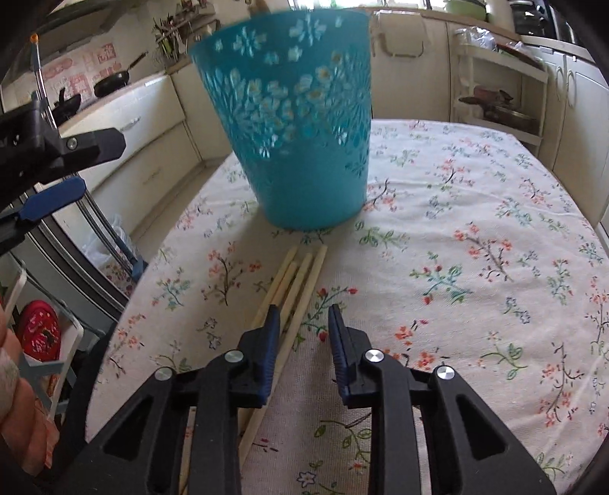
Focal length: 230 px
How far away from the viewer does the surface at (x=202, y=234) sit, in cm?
About 21.0 cm
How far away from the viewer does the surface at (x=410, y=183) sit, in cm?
About 20.6 cm
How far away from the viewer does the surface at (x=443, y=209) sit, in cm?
About 17.4 cm
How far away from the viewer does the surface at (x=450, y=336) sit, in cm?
About 10.7 cm
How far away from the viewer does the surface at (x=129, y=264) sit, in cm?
About 57.2 cm
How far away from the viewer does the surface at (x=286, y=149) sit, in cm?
About 13.1 cm
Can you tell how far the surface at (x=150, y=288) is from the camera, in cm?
About 17.2 cm
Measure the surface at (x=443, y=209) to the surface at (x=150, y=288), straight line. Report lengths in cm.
About 26.4 cm
